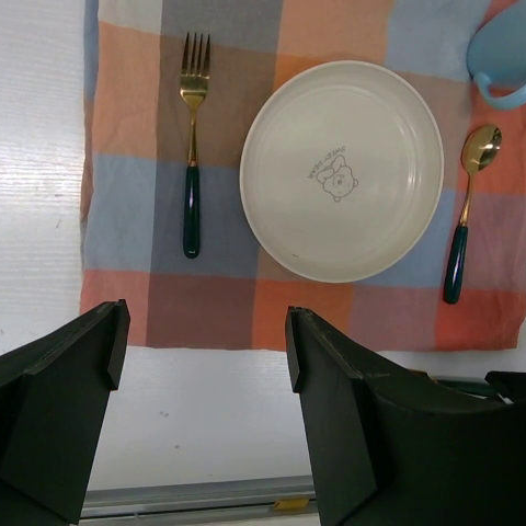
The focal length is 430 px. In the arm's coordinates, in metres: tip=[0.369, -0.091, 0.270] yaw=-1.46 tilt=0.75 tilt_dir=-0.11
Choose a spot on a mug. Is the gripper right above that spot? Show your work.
Mug: at (522, 49)
Spot straight below the gripper: (161, 243)
Offset right in the image ≈ 0.288 m
Offset up in the image ≈ 0.163 m
Image right, in the arm's axes = (cos(yaw), sin(yaw)) = (cos(-1.46), sin(-1.46)) = (0.111, -0.994)
Image up, in the arm's axes = (-sin(yaw), cos(yaw)) = (0.994, 0.111)
Move = offset right × image right + offset up × image up = 0.288 × (0.111, -0.994) + 0.163 × (0.994, 0.111) = (0.194, -0.268) m
New position = tip + move = (0.369, -0.091) + (0.194, -0.268) = (0.563, -0.359) m
Length of the move = √(0.194² + (-0.268)²) = 0.331 m
Lined up (within 0.02 m)? 0.331 ≥ 0.02, so no
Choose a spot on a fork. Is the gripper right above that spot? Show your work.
Fork: at (195, 59)
Spot straight below the gripper: (161, 243)
Offset right in the image ≈ 0.029 m
Offset up in the image ≈ 0.156 m
Image right, in the arm's axes = (cos(yaw), sin(yaw)) = (cos(-1.46), sin(-1.46)) = (0.111, -0.994)
Image up, in the arm's axes = (-sin(yaw), cos(yaw)) = (0.994, 0.111)
Move = offset right × image right + offset up × image up = 0.029 × (0.111, -0.994) + 0.156 × (0.994, 0.111) = (0.158, -0.012) m
New position = tip + move = (0.369, -0.091) + (0.158, -0.012) = (0.527, -0.103) m
Length of the move = √(0.158² + (-0.012)²) = 0.158 m
Lined up (within 0.02 m)? 0.158 ≥ 0.02, so no
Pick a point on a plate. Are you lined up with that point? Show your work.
Plate: at (342, 159)
Spot straight below the gripper: (161, 243)
Offset right in the image ≈ 0.170 m
Offset up in the image ≈ 0.079 m
Image right, in the arm's axes = (cos(yaw), sin(yaw)) = (cos(-1.46), sin(-1.46)) = (0.111, -0.994)
Image up, in the arm's axes = (-sin(yaw), cos(yaw)) = (0.994, 0.111)
Move = offset right × image right + offset up × image up = 0.170 × (0.111, -0.994) + 0.079 × (0.994, 0.111) = (0.097, -0.160) m
New position = tip + move = (0.369, -0.091) + (0.097, -0.160) = (0.466, -0.251) m
Length of the move = √(0.097² + (-0.160)²) = 0.187 m
Lined up (within 0.02 m)? 0.187 ≥ 0.02, so no
